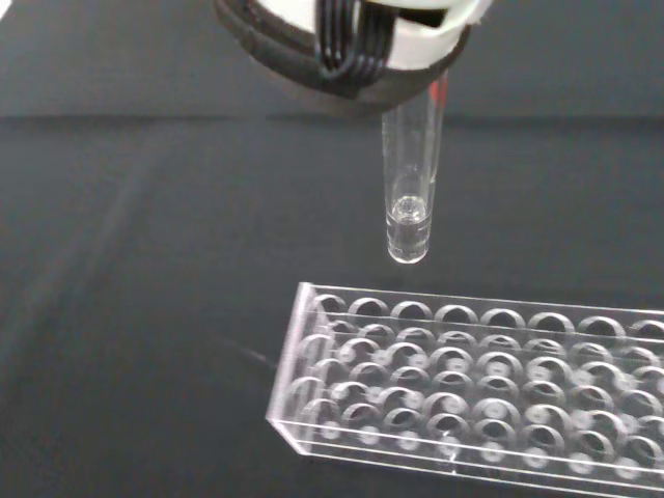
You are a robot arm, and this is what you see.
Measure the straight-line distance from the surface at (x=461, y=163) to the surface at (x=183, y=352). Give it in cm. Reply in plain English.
The surface at (x=461, y=163) and the surface at (x=183, y=352) are 24.6 cm apart.
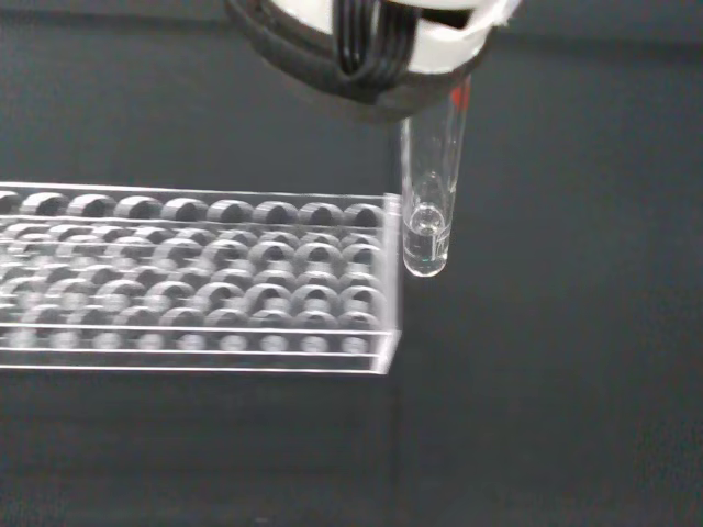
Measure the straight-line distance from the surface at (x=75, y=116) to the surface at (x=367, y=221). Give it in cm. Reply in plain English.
The surface at (x=75, y=116) and the surface at (x=367, y=221) are 21.6 cm apart.
